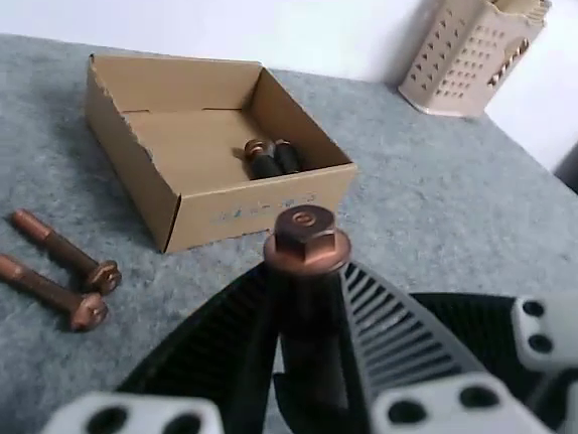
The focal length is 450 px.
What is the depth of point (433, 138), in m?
0.596
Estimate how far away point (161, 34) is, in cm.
45.1
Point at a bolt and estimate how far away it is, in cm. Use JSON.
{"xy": [307, 241], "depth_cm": 10.0}
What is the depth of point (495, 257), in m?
0.434
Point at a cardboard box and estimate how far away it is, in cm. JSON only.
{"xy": [257, 213], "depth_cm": 30.2}
